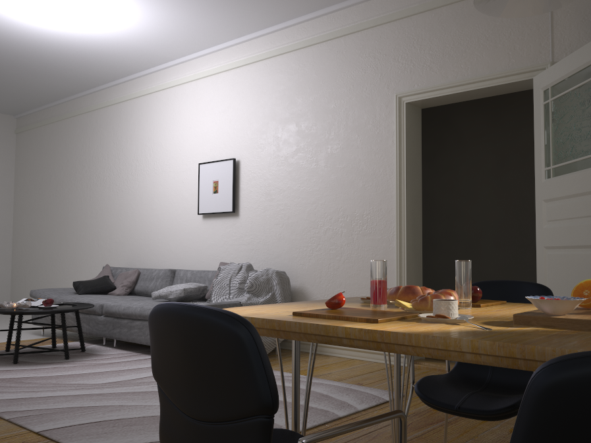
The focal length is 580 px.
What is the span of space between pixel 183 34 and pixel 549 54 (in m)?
3.67

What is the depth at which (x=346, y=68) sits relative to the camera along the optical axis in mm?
5292

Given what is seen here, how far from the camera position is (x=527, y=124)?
7.53m

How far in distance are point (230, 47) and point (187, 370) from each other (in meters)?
5.68

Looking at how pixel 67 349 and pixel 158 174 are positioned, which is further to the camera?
pixel 158 174

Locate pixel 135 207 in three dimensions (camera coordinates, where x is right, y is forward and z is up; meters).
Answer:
(-2.02, 7.41, 0.17)

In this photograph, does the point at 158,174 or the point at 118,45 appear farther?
the point at 158,174

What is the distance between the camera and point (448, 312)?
136 cm

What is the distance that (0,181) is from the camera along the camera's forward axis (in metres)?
9.60

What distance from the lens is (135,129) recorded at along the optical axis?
7.49 meters

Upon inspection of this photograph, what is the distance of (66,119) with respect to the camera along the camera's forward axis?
28.5 feet

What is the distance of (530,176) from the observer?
24.5 feet

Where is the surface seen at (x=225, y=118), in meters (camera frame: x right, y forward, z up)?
(-0.76, 6.35, 1.12)

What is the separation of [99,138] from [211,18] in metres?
3.13

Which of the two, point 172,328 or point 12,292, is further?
point 12,292

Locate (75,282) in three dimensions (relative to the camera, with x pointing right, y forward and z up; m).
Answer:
(-2.49, 6.65, -0.69)

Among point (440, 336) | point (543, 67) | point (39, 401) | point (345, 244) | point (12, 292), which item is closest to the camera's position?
point (440, 336)

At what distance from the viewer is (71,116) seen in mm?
8561

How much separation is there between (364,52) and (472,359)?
446 cm

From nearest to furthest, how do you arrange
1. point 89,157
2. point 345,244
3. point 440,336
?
1. point 440,336
2. point 345,244
3. point 89,157

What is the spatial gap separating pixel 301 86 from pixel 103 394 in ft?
10.9

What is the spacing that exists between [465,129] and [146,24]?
4.52 m

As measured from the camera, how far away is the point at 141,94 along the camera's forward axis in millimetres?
7386
